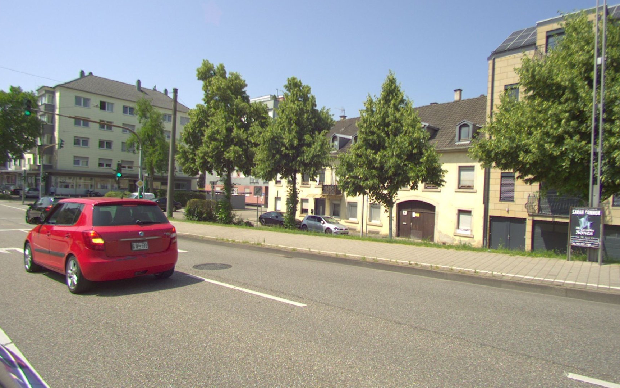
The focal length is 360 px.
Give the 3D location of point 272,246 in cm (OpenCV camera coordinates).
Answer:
(-118, 159, 1117)

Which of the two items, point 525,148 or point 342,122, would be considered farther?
point 342,122

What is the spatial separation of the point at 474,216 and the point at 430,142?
9705mm

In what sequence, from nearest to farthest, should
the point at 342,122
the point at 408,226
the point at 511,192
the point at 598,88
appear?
1. the point at 598,88
2. the point at 511,192
3. the point at 408,226
4. the point at 342,122

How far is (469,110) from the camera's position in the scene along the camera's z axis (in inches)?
1114

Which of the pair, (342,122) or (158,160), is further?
(158,160)

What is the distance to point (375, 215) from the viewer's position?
29466mm

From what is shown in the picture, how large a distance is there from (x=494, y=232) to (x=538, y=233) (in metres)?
2.43

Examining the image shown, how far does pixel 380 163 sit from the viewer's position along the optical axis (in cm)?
1470

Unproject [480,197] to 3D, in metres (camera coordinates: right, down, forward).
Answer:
(10.94, 0.19, 23.26)

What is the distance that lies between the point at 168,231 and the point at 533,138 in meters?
10.4

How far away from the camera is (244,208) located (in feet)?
195

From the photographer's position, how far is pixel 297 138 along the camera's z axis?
796 inches

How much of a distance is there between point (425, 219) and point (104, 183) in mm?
51464

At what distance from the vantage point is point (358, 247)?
1099 cm

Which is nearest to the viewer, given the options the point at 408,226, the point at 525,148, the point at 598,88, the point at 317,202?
the point at 598,88

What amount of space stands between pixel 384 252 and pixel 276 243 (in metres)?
3.75

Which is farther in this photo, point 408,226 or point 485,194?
point 408,226

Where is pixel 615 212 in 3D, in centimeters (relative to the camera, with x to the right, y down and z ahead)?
(1565, 92, 1873)

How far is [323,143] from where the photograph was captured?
2061 cm

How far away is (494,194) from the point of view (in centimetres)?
2288

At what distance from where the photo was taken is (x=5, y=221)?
65.9 feet

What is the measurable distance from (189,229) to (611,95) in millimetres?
11209
